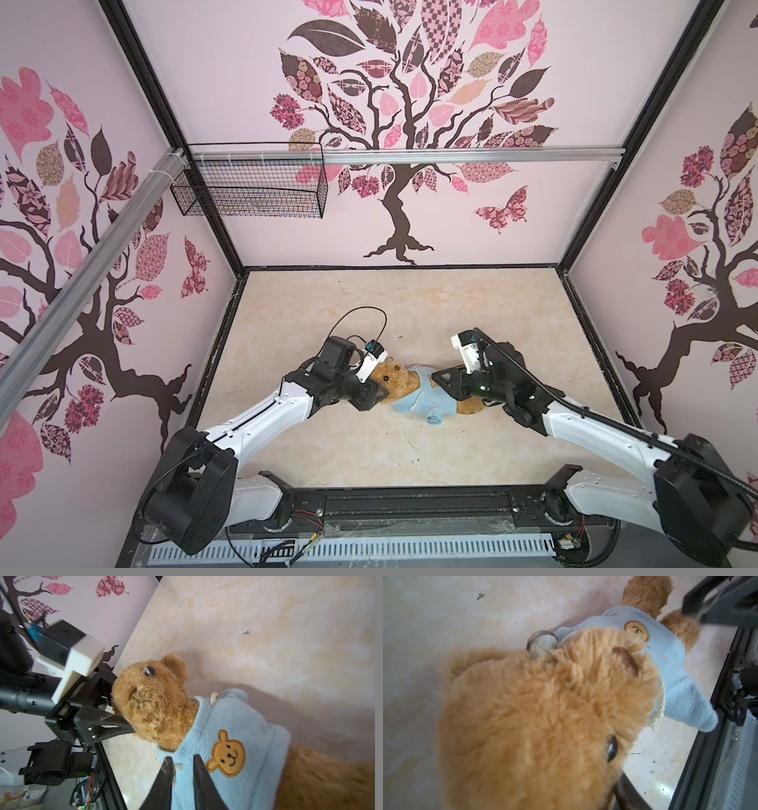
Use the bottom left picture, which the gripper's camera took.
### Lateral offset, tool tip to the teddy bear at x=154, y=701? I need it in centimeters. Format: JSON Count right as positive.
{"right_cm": -3.0}

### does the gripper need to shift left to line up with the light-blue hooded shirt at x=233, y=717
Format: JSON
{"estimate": false}

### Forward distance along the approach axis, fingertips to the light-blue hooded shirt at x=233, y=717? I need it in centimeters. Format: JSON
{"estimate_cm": 4.4}

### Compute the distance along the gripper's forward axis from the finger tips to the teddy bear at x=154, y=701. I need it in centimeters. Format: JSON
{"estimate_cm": 6.7}

